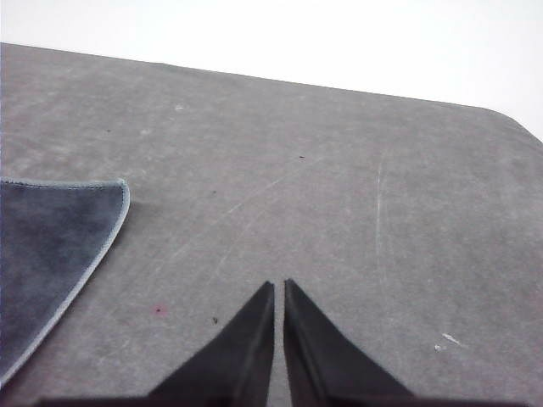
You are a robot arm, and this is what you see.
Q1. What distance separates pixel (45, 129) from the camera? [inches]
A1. 16.9 inches

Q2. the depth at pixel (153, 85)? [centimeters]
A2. 58.6 centimeters

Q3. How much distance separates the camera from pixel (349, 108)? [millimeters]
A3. 617 millimeters

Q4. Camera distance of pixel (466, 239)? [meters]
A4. 0.353 meters

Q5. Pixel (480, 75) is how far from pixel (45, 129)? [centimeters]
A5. 66.7 centimeters

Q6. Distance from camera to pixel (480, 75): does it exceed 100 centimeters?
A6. Nope

